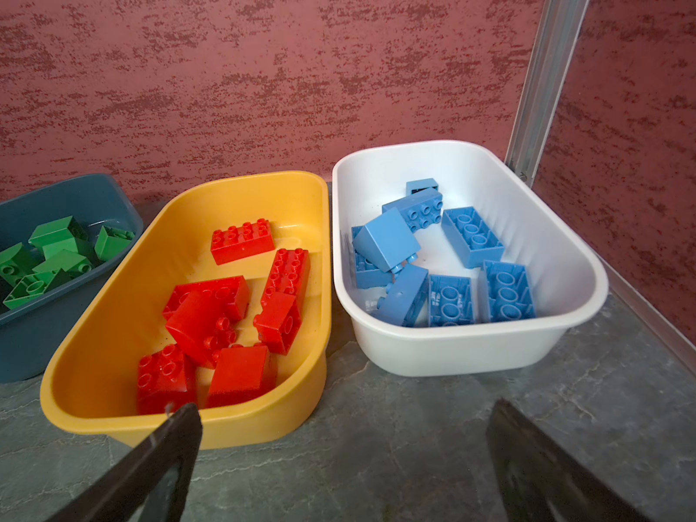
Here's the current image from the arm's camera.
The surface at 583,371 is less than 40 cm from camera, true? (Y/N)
Y
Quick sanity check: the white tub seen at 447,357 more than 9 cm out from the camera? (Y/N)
Y
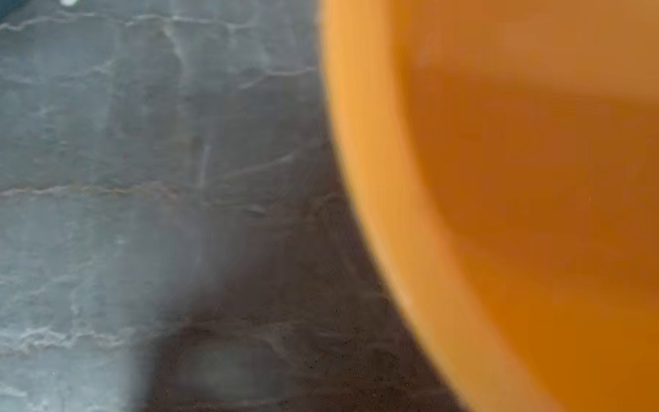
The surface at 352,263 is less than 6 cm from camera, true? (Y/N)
N
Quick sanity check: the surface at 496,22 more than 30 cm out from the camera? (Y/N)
N
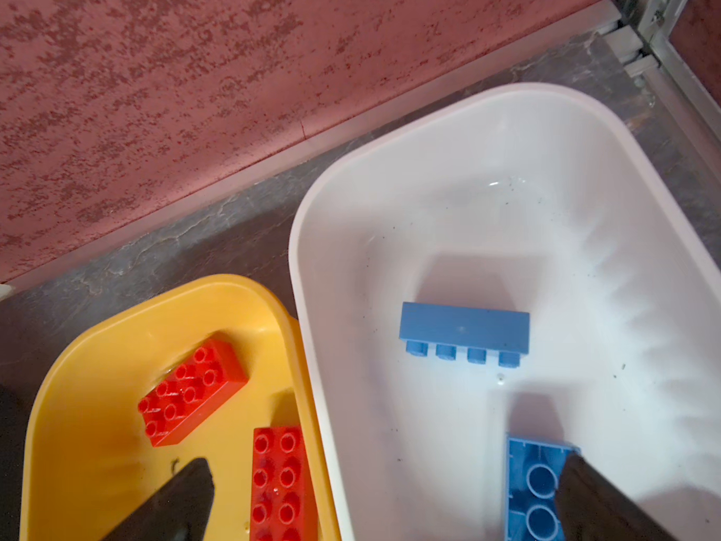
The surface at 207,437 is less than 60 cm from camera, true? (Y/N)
Y
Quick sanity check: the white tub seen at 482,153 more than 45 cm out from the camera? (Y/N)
N
